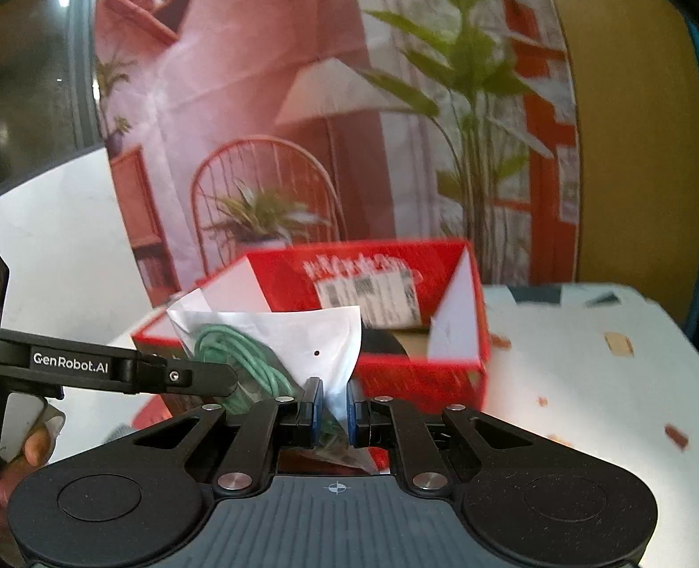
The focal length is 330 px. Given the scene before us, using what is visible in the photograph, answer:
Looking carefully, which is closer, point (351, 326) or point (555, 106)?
point (351, 326)

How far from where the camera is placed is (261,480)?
0.177ft

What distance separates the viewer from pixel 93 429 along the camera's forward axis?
12.29 inches

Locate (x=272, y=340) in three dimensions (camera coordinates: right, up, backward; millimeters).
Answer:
(-37, -27, -156)

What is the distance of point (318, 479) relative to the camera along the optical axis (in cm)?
5.6

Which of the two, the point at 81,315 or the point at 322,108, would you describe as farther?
the point at 81,315

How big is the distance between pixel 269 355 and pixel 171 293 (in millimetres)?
945

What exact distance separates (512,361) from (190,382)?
340 mm

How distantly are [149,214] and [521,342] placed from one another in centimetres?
97.2

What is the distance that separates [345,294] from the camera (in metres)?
0.43

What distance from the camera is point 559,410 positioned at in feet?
0.87

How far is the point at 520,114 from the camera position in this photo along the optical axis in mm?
502

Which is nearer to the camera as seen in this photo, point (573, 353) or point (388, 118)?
point (573, 353)

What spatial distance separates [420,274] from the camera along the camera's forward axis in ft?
1.29

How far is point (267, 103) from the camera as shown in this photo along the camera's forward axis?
0.62 meters

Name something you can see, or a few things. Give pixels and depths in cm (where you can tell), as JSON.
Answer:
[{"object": "green cord", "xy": [242, 355]}, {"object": "white table", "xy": [593, 386], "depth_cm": 27.9}]

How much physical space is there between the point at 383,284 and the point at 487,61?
473mm

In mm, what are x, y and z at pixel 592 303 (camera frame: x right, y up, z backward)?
(391, -24, -429)
